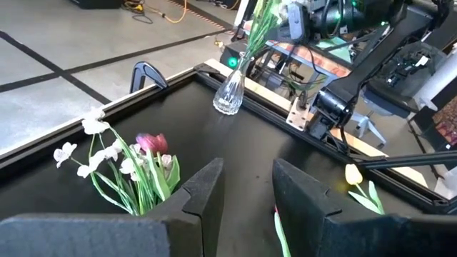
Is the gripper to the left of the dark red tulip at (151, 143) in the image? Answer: No
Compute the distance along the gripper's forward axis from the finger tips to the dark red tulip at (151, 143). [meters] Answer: 0.245
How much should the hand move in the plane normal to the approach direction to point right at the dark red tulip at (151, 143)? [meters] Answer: 0.137 left, 0.090 down
